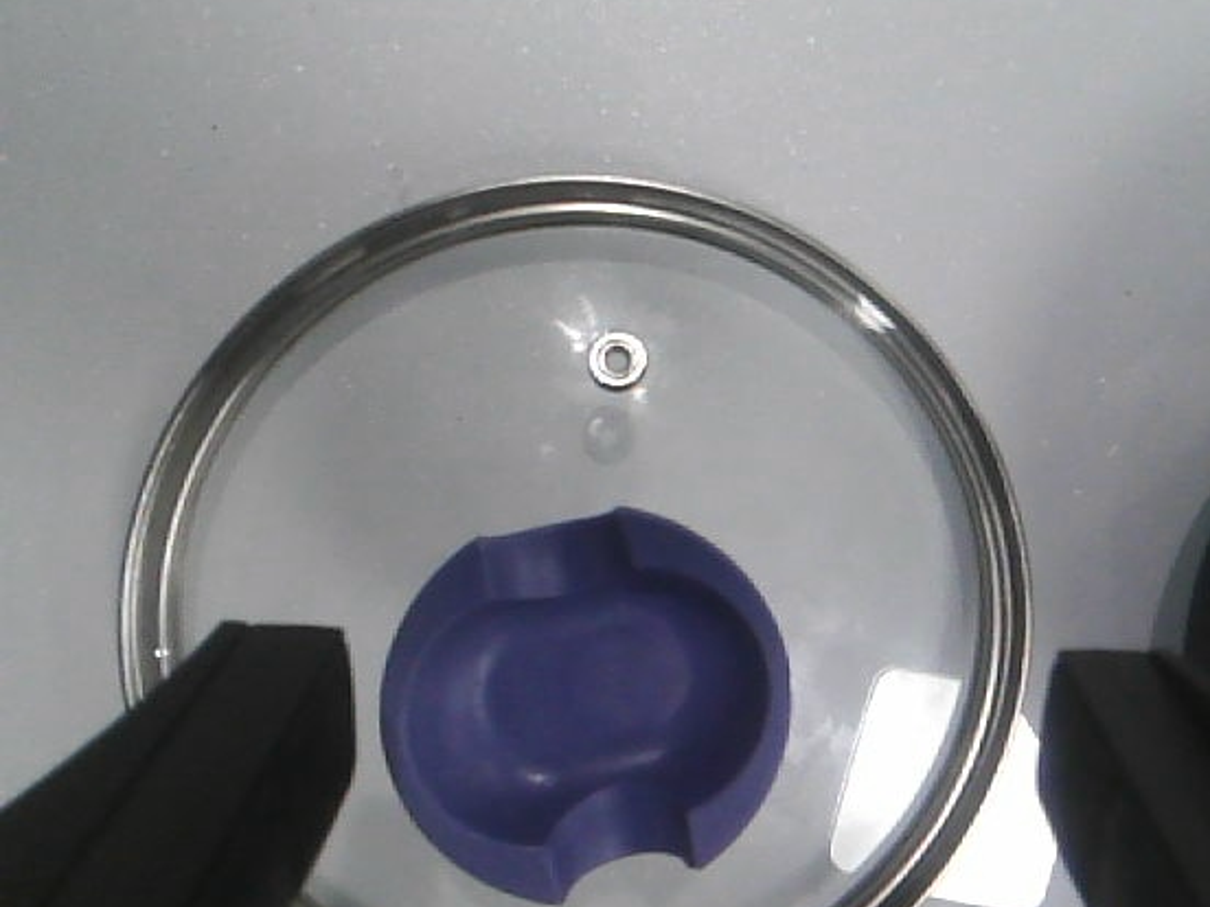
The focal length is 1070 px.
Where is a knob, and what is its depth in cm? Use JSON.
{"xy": [586, 708], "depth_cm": 16.7}
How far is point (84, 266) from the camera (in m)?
0.202
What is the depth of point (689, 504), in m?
0.216
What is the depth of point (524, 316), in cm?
21.0
